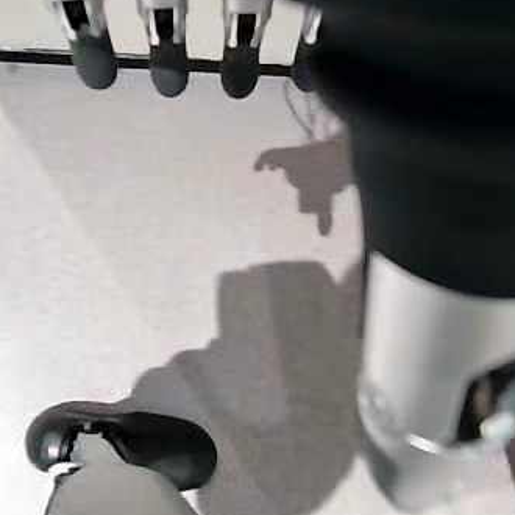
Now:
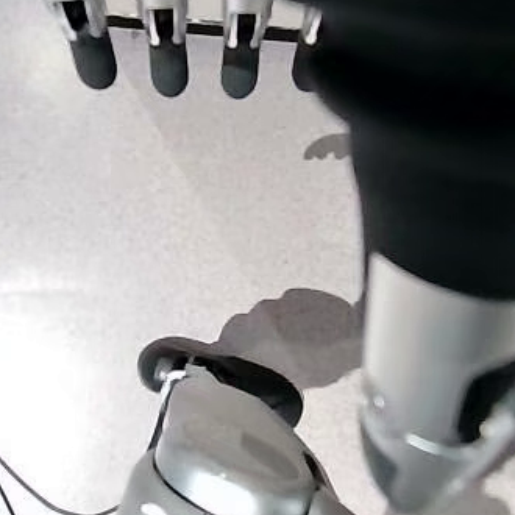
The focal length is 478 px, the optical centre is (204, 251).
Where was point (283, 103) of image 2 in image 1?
[181, 135]
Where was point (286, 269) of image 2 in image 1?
[192, 310]
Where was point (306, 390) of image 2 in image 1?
[221, 439]
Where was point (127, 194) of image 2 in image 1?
[8, 243]
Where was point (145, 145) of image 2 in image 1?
[27, 188]
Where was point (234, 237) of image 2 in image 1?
[134, 281]
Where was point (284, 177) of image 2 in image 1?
[183, 212]
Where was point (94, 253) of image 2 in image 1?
out of view
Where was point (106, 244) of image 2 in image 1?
out of view
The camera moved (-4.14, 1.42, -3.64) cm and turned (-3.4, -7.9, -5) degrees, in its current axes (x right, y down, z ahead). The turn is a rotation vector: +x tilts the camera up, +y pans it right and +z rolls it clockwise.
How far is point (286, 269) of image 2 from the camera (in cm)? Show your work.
Same point in image 1: (192, 310)
Lens distortion: small
Without the rotation = (192, 310) rotated by (3.4, 7.9, 5) degrees = (254, 283)
Shift in x = 254 − 286 = -32 px
Pixels from centre = 254 − 204 = 50 px
Depth = (focal length × move right − pixels from centre × move ahead) ÷ shift = (478 × (-4.14) − 50 × (-3.64)) ÷ (-32) = (-1978.92 − (-182)) ÷ (-32) = -1796.92 ÷ (-32) = 56.2 cm
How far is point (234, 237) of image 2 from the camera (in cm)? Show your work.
Same point in image 1: (134, 281)
Lens distortion: small
Without the rotation = (134, 281) rotated by (3.4, 7.9, 5) degrees = (199, 249)
Shift in x = 199 − 234 = -35 px
Pixels from centre = 199 − 204 = -5 px
Depth = (focal length × move right − pixels from centre × move ahead) ÷ shift = (478 × (-4.14) − (-5) × (-3.64)) ÷ (-35) = (-1978.92 − 18.2) ÷ (-35) = -1997.12 ÷ (-35) = 57.1 cm
